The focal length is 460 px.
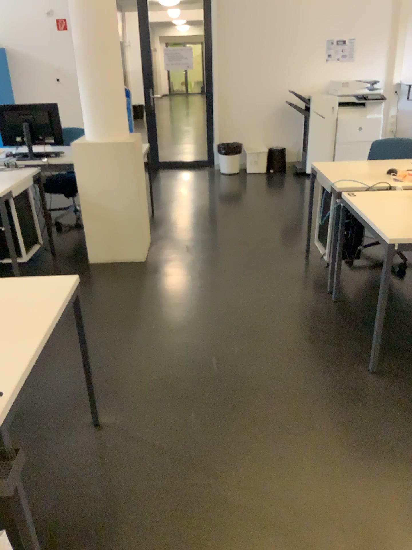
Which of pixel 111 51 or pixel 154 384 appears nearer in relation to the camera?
pixel 154 384

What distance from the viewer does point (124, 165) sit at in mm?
3490

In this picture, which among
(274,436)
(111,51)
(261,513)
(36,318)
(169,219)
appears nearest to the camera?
(36,318)

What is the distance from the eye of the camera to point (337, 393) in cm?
220

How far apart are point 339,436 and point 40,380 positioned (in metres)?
1.48

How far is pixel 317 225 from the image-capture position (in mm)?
3477

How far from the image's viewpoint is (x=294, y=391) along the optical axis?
2.22 metres

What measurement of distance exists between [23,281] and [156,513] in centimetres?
98

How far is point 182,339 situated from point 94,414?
0.73 m

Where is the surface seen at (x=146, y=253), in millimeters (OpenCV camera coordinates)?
(-497, -130, 3863)

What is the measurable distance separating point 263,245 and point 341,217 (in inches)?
50.0

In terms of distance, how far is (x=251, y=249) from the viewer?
3.95 m

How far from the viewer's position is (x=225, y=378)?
7.68 ft

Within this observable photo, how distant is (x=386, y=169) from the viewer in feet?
10.6

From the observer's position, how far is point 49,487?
1.75m

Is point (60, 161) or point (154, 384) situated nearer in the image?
point (154, 384)

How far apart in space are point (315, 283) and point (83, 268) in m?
1.80

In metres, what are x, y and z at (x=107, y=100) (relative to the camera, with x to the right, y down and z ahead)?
(-0.72, -1.23, 3.37)

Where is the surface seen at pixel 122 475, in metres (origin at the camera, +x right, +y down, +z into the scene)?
(-0.32, 0.80, 1.80)

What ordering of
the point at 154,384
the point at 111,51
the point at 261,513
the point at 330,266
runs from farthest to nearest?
the point at 111,51
the point at 330,266
the point at 154,384
the point at 261,513

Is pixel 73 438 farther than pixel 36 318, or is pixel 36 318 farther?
pixel 73 438

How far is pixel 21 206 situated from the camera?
11.2ft

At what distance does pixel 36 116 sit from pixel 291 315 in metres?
2.84
